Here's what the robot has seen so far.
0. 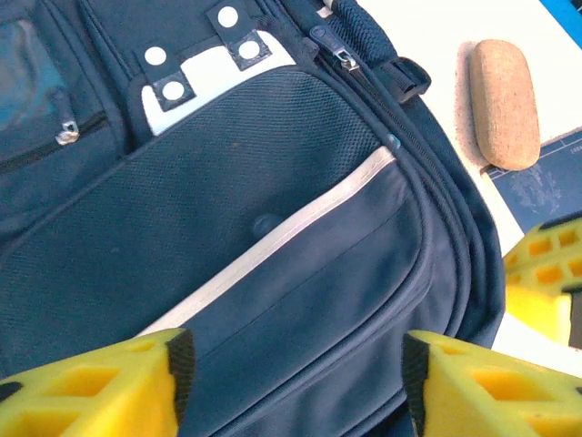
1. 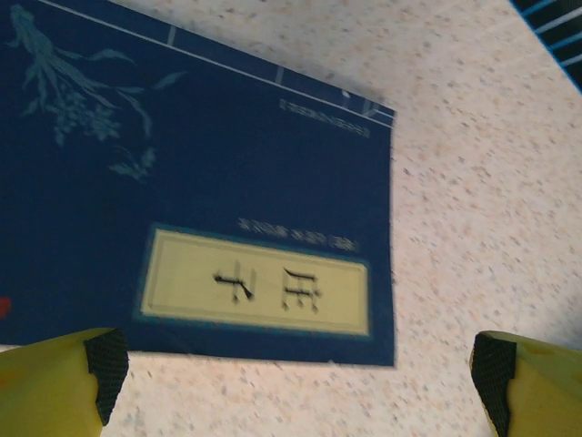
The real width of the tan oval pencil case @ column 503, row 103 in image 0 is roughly 6.5 centimetres.
